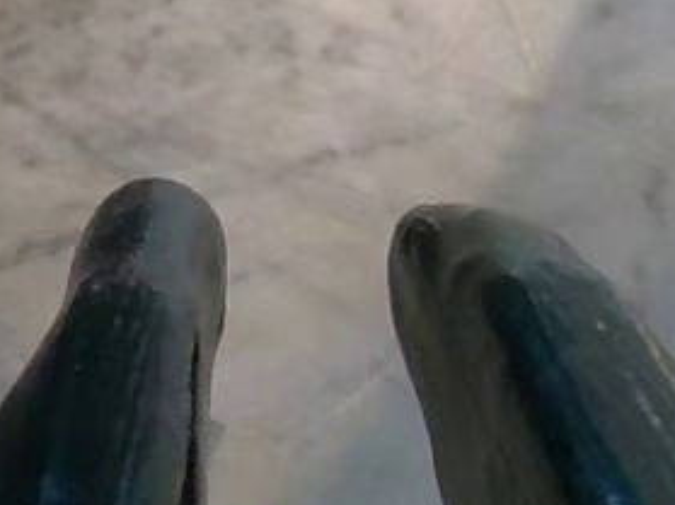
**Is the surface at [373, 194] nearer than 1000 mm to the camera or not? (Y/N)**
Y

**Tell me how far into the scene the surface at [136, 18] sits, measured from the camera. A rough figure will do.**
753 mm

**Can you tell if the surface at [368, 201] is more than 500 mm away from the camera? (Y/N)**
Y

**What's the depth to the surface at [153, 100]? A rough figure will do.**
743 mm

